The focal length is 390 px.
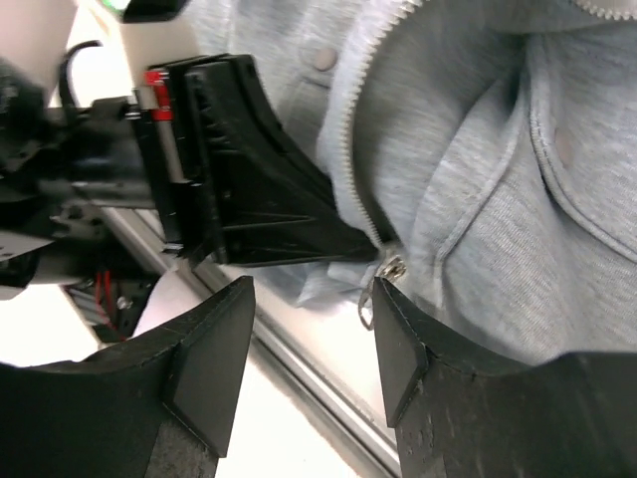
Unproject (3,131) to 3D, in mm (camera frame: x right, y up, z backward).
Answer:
(-142, 46, -170)

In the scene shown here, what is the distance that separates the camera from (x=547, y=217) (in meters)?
0.154

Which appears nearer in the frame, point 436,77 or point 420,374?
point 420,374

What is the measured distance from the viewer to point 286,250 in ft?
0.689

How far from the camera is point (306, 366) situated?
0.812 ft

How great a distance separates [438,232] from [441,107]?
0.173 ft

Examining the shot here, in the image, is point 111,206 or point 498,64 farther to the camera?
point 111,206

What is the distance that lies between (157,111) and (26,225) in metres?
0.127

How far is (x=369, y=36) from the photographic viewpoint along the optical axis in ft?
0.447

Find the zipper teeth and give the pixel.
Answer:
[348,129]

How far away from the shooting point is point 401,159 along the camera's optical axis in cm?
16.6

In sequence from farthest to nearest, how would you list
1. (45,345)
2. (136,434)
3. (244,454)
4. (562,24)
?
1. (45,345)
2. (244,454)
3. (562,24)
4. (136,434)

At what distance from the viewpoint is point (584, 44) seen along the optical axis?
0.159 m

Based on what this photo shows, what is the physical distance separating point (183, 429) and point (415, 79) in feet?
0.476

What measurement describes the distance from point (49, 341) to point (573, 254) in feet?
1.714

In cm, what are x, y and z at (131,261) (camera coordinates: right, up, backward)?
(-18.0, -2.3, -35.8)

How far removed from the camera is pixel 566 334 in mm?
148

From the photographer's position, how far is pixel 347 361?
9.09 inches
